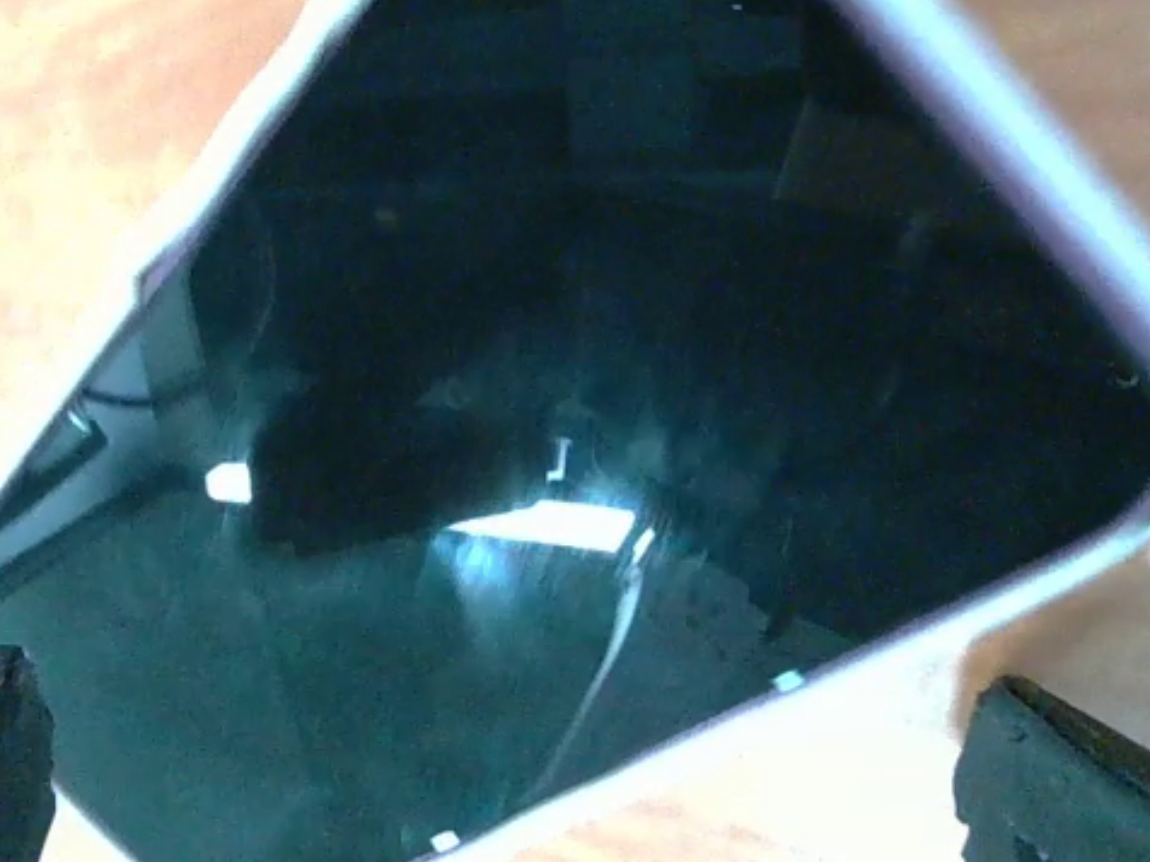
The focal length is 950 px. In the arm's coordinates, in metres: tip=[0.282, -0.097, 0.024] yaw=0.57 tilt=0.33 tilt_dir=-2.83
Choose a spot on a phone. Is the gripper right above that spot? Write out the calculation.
Phone: at (634, 339)
Spot straight below the gripper: (541, 637)
Offset right in the picture ≈ 0.009 m
Offset up in the picture ≈ 0.036 m
Picture right, in the arm's axes = (cos(yaw), sin(yaw)) = (cos(0.57), sin(0.57)) = (0.842, 0.540)
Picture up, in the arm's axes = (-sin(yaw), cos(yaw)) = (-0.540, 0.842)
Move = offset right · picture right + offset up · picture up = 0.009 · (0.842, 0.540) + 0.036 · (-0.540, 0.842) = (-0.012, 0.035) m
New position = tip + move = (0.282, -0.097) + (-0.012, 0.035) = (0.270, -0.062) m
Length of the move = √((-0.012)² + 0.035²) = 0.037 m
Lined up (within 0.02 m)? 0.037 ≥ 0.02, so no
